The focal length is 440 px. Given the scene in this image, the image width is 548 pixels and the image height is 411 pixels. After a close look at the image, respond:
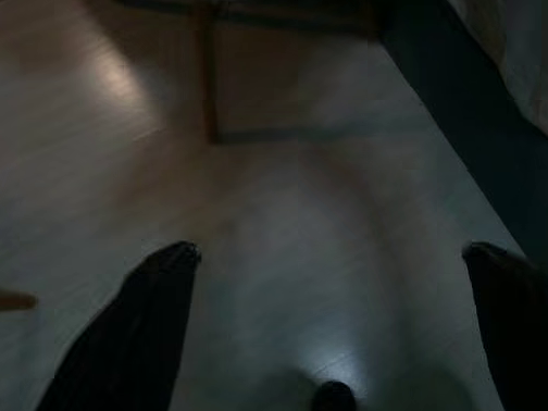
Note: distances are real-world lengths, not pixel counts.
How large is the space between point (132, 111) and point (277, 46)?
0.324 meters

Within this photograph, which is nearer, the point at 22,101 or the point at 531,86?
the point at 531,86

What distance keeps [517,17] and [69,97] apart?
0.809 m

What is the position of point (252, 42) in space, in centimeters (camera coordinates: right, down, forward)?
(-4.3, -33.8, 93.7)

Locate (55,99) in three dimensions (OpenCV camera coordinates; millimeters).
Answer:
(-435, -212, 921)

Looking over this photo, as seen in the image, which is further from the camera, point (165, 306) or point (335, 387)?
point (335, 387)

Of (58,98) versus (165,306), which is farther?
(58,98)

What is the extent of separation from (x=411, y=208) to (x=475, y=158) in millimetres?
149

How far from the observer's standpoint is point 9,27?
0.985 meters

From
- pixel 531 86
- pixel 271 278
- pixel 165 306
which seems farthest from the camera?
pixel 271 278

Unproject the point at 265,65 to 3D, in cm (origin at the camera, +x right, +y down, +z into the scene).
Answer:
(-1.5, -28.4, 91.3)

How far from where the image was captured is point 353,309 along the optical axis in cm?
70.7

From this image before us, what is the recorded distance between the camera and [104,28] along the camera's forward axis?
974mm

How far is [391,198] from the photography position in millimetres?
794

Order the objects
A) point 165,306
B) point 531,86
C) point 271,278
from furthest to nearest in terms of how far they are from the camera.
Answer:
1. point 271,278
2. point 531,86
3. point 165,306

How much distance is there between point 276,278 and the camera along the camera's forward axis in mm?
737

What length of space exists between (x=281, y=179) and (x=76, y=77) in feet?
1.578

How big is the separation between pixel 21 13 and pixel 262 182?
2.181ft

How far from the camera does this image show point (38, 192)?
0.865 meters

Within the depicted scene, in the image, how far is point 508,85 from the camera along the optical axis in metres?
0.583

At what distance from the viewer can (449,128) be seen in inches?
32.49

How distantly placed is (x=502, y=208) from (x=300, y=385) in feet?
1.532

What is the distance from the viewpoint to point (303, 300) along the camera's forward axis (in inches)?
27.98
